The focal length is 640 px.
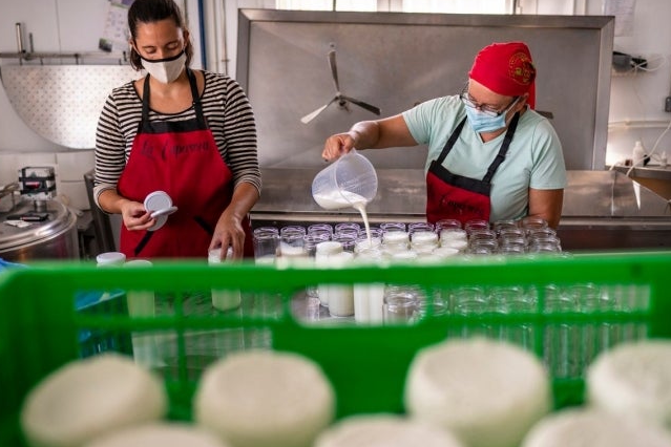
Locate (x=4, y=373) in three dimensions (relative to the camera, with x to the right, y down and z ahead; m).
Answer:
(-0.33, 0.15, 0.63)

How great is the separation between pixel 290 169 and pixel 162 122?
4.85 feet

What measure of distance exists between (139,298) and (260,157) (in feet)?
9.12

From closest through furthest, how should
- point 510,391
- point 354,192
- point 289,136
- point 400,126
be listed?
point 510,391
point 354,192
point 400,126
point 289,136

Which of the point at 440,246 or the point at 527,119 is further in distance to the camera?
the point at 527,119

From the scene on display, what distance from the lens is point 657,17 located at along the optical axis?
3.92 m

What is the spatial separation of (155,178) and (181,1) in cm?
223

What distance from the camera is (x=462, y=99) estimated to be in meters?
2.05

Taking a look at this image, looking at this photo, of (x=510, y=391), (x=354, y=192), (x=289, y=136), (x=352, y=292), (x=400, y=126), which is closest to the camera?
(x=510, y=391)

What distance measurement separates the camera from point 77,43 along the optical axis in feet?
13.0

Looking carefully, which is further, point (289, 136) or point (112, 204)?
point (289, 136)

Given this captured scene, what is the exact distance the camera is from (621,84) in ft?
13.2

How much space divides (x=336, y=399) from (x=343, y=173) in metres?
1.36

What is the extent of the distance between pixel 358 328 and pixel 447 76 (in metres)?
3.23

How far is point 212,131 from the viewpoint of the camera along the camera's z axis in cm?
210

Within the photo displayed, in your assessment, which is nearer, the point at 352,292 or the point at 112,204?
the point at 352,292

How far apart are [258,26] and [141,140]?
1892 mm

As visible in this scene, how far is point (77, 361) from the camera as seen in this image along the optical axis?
659 millimetres

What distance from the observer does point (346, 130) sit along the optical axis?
12.3 feet

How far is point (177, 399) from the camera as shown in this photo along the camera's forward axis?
0.70 metres

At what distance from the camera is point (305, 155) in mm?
3795

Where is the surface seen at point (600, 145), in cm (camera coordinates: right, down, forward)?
(154, -46, 372)

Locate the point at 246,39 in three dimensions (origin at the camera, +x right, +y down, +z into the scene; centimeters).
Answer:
(-52, -108, 370)
